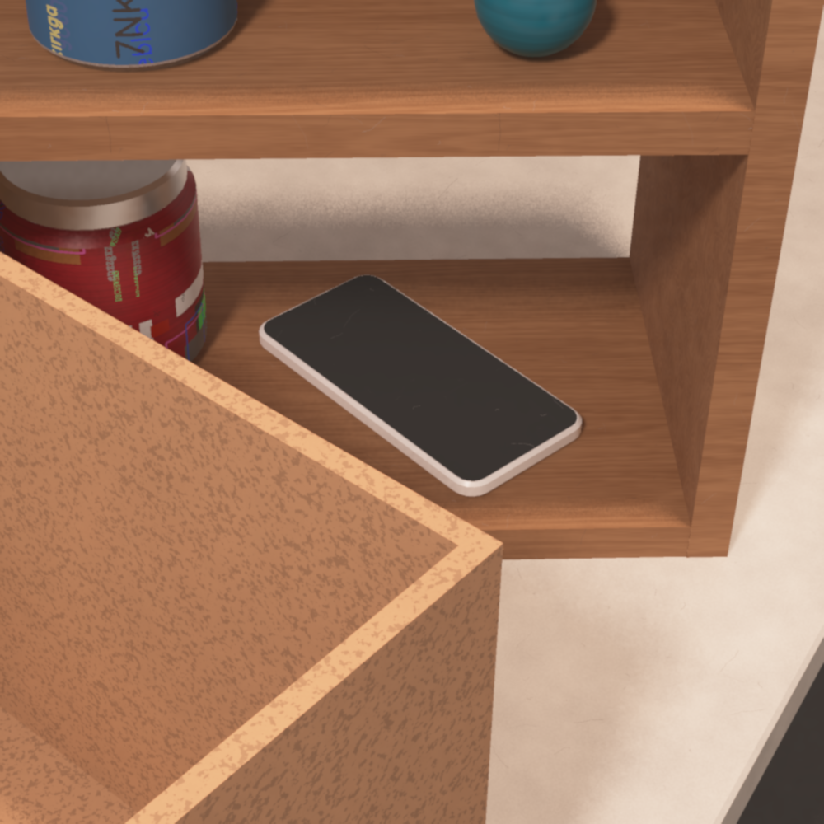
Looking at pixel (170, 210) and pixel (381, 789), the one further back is pixel (170, 210).
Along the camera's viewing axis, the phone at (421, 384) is 780 millimeters out.
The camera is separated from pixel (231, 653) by 524 millimeters.
